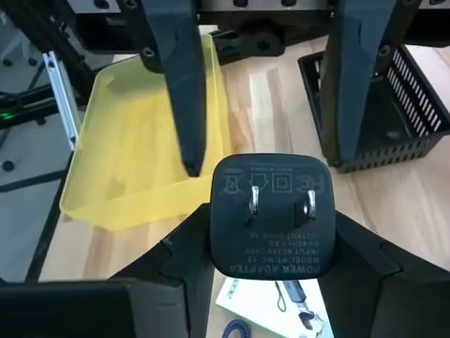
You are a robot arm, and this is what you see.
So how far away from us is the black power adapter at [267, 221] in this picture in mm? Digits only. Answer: 77
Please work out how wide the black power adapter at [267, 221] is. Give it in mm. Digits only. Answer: 32
